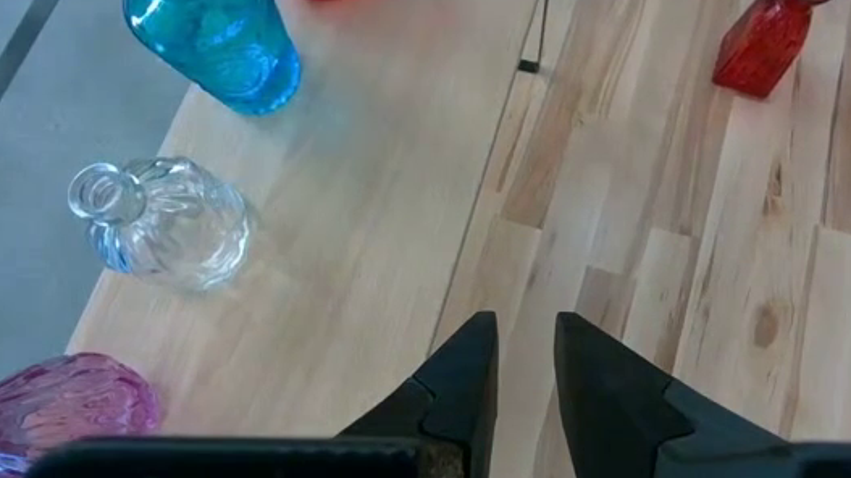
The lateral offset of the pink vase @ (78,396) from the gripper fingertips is 19.5 cm left.
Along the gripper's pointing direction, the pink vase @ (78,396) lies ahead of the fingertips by 9.9 cm.
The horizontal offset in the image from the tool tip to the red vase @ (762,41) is 21.8 cm right.
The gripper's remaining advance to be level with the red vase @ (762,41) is 36.3 cm.
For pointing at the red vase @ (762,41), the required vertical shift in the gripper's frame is up.
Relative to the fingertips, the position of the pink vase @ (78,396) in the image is lower.
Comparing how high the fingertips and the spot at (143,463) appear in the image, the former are higher.
